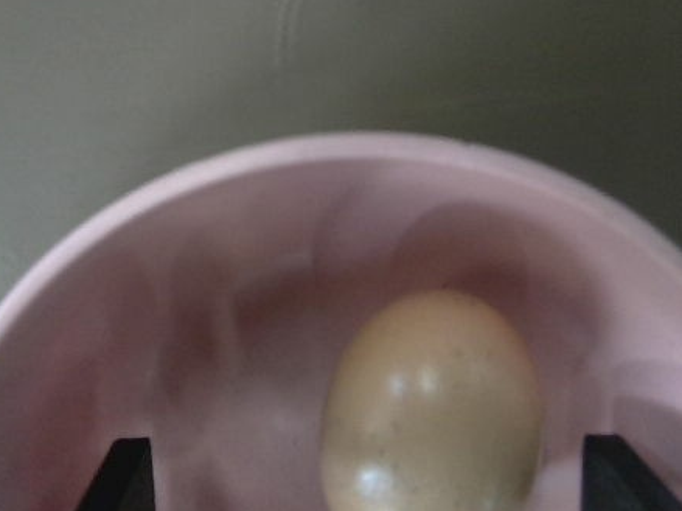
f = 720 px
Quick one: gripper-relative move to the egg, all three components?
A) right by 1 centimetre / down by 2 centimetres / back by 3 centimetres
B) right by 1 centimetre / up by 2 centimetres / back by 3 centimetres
B) right by 1 centimetre / up by 2 centimetres / back by 3 centimetres
